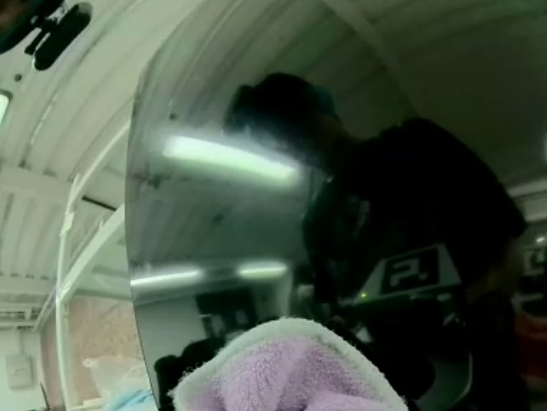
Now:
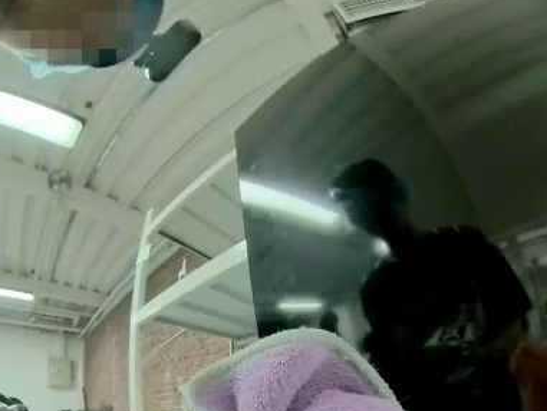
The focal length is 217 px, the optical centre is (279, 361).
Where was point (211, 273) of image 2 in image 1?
[114, 226]
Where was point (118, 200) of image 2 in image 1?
[56, 175]
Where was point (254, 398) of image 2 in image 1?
moved
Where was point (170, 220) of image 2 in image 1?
[92, 183]
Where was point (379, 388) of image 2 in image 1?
moved
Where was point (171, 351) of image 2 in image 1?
[119, 331]
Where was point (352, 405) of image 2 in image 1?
moved
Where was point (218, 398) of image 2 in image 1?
moved
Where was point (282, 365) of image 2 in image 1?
moved
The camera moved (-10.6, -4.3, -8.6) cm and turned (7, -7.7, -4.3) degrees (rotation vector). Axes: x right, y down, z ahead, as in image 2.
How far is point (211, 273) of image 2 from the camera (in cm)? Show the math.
Match in image 1: (114, 226)
Lens distortion: too large to triangulate
Depth ~ 52.2 cm
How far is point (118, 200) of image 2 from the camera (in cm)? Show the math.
Match in image 1: (56, 175)
Lens distortion: too large to triangulate
Depth ~ 155.8 cm
